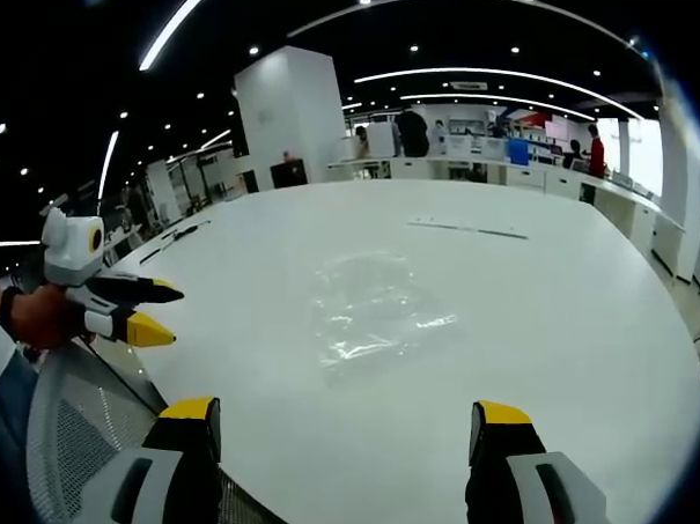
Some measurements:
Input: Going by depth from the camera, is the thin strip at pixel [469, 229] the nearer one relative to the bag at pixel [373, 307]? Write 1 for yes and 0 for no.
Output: 0
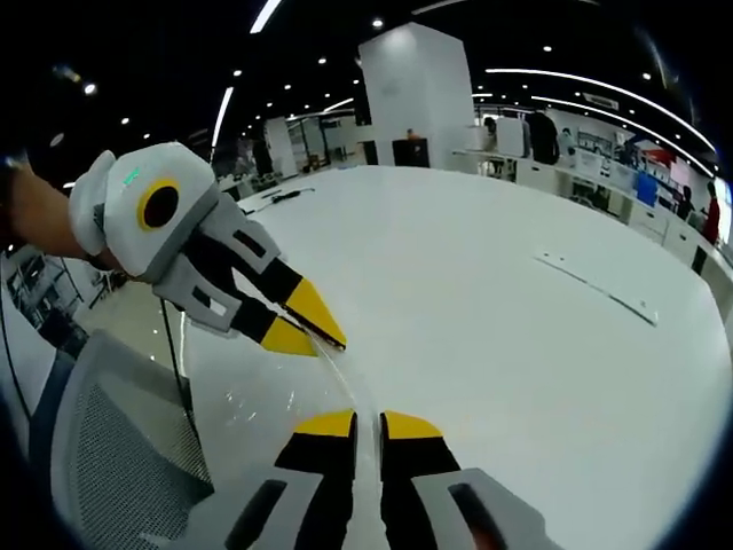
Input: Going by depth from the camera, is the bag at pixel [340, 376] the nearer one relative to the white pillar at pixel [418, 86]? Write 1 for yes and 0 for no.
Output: 1
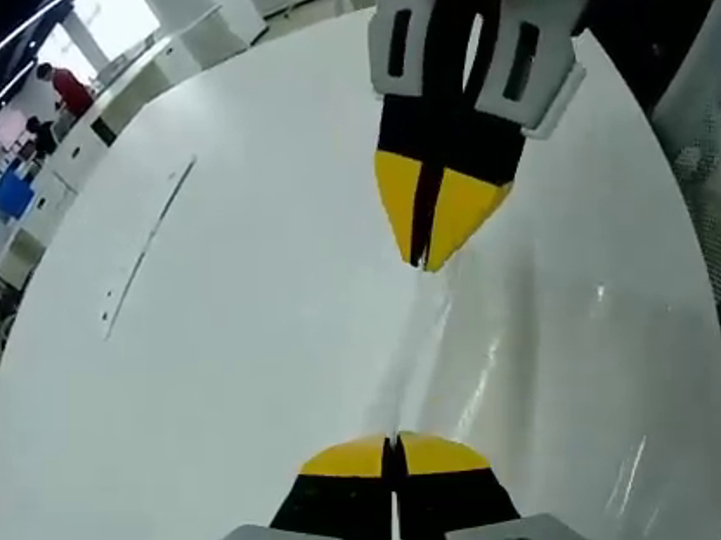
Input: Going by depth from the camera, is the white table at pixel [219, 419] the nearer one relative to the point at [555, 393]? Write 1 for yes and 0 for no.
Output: 0
